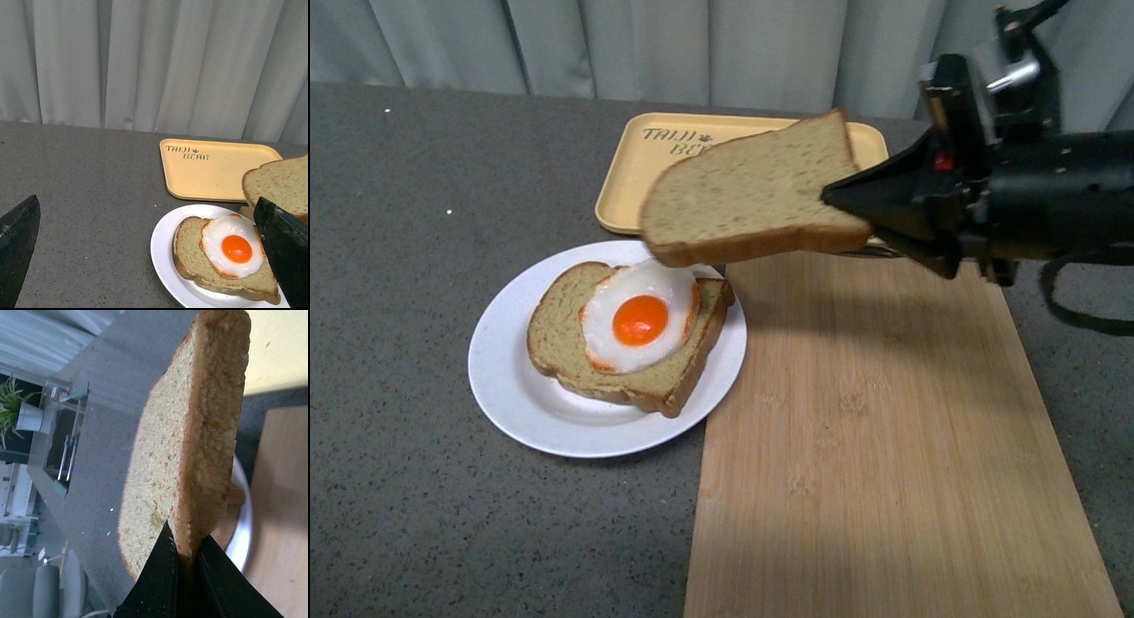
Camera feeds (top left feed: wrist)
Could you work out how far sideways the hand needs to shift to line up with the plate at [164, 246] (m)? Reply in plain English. The lateral offset of the plate at [164, 246] from the gripper fingertips is 0.055 m right.
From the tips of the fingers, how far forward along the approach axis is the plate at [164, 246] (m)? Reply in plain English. Along where the gripper points, the separation between its tips and the plate at [164, 246] is 0.193 m.
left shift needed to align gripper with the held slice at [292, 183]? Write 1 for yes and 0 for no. 0
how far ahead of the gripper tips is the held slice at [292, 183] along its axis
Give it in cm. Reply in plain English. The approach depth from the fingertips to the held slice at [292, 183] is about 19.8 cm.
